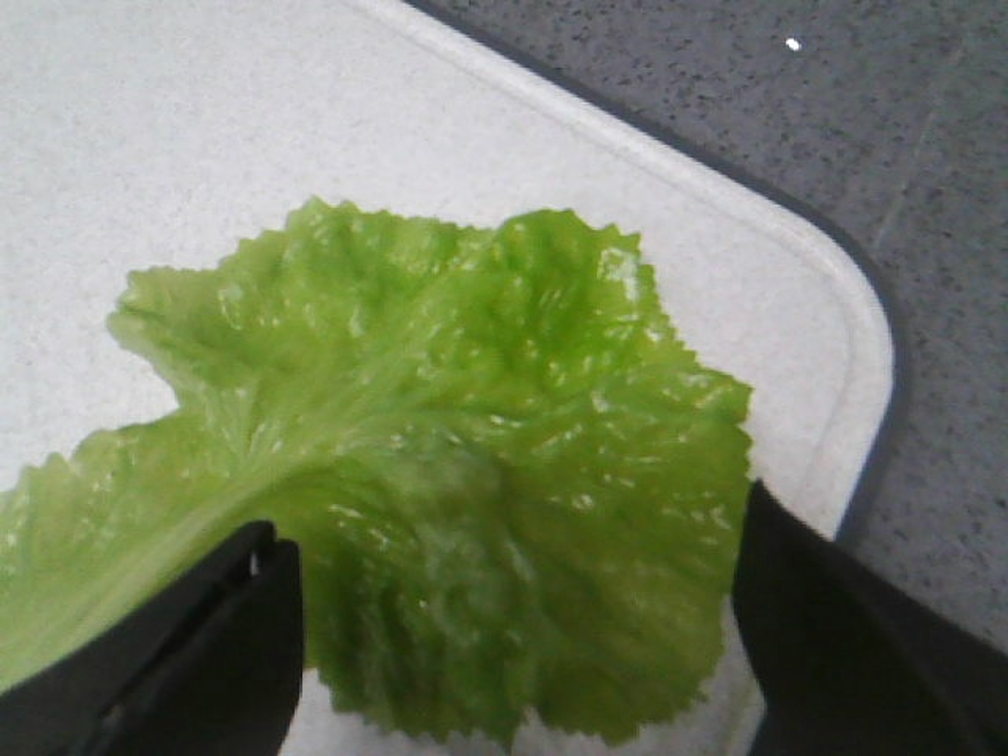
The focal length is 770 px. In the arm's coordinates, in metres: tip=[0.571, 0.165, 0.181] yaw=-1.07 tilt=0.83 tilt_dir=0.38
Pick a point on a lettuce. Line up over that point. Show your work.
Lettuce: at (495, 452)
Where the gripper would land: (506, 594)
Gap right in the picture: about -0.001 m
Gap up in the picture: about 0.025 m
Picture right, in the arm's axes = (cos(yaw), sin(yaw)) = (cos(-1.07), sin(-1.07)) = (0.480, -0.877)
Picture up, in the arm's axes = (-sin(yaw), cos(yaw)) = (0.877, 0.480)
Move = gap right * picture right + gap up * picture up = -0.001 * (0.480, -0.877) + 0.025 * (0.877, 0.480) = (0.021, 0.013) m
New position = tip + move = (0.571, 0.165) + (0.021, 0.013) = (0.592, 0.178) m
Length of the move = sqrt(0.021^2 + 0.013^2) = 0.025 m
Lined up before moving (within 0.02 m)? 0.025 >= 0.02, so no
